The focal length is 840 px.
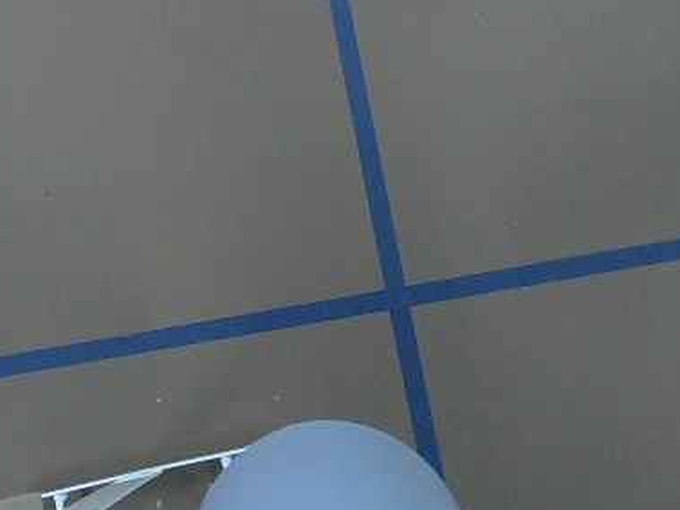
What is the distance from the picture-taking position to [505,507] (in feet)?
1.330

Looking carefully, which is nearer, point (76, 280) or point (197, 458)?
point (197, 458)

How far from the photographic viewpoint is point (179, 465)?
1.323ft

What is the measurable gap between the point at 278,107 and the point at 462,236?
0.114 meters

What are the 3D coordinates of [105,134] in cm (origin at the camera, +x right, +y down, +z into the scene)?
(-12.2, -6.3, 42.5)

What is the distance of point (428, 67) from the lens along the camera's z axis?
43.1 centimetres

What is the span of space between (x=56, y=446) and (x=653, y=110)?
338 millimetres

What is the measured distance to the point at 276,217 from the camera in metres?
0.421

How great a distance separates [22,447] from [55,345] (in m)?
0.051

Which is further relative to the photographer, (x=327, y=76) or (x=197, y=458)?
(x=327, y=76)

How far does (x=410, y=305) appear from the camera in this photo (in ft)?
1.364

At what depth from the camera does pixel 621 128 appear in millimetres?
428

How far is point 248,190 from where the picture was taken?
42.2cm

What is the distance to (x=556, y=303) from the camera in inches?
16.41

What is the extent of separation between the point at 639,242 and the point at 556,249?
40mm

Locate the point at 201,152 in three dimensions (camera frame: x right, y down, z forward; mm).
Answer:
(-71, -53, 424)

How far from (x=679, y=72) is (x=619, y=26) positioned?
3.8 centimetres

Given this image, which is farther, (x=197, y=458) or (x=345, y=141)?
(x=345, y=141)

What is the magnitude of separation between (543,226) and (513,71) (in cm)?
8.1

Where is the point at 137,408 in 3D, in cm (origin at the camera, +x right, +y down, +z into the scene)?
(-9.8, 7.5, 40.8)

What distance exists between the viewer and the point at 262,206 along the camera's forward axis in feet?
1.383
